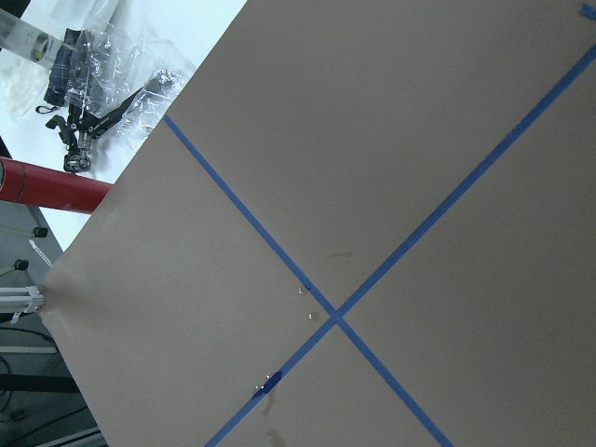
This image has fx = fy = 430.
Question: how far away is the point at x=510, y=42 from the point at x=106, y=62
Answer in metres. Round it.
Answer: roughly 0.70 m

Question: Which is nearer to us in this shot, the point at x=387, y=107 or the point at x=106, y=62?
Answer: the point at x=387, y=107

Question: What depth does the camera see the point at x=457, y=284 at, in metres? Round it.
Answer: roughly 0.44 m

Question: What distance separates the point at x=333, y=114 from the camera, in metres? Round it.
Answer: roughly 0.53 m

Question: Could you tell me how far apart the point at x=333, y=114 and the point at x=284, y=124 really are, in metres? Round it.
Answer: roughly 0.07 m

